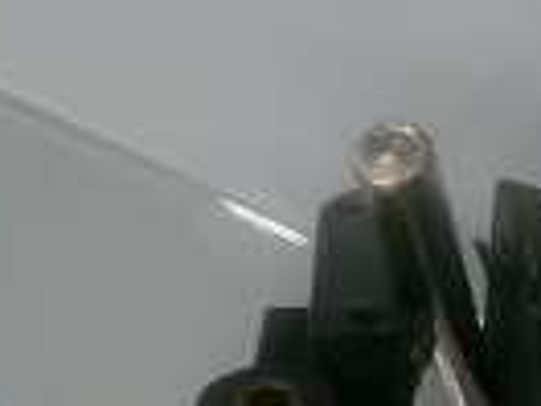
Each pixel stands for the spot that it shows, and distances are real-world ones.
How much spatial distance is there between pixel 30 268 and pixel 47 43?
0.057 metres

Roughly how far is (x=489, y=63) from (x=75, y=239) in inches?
3.21

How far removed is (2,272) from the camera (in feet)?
0.558

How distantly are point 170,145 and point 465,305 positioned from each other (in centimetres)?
9.1

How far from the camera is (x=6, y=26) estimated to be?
0.209 meters

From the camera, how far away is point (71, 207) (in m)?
0.172

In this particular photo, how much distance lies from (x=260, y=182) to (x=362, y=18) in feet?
0.128

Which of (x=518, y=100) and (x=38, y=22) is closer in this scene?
(x=518, y=100)

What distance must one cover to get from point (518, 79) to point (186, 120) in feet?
0.207

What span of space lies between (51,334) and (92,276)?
1.2cm

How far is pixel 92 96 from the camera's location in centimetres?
18.6

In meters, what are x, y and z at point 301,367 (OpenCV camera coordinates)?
(0.003, 0.015, 0.080)

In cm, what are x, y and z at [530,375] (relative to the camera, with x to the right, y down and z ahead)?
(2.4, 1.6, 7.8)

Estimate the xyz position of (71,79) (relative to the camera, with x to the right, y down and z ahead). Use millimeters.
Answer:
(-41, -26, 192)

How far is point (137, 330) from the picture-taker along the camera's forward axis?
152mm

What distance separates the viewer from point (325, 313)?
81 mm

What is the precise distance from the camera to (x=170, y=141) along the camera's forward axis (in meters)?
0.172

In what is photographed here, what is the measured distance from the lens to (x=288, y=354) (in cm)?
8.4

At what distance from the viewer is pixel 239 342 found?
0.144 meters
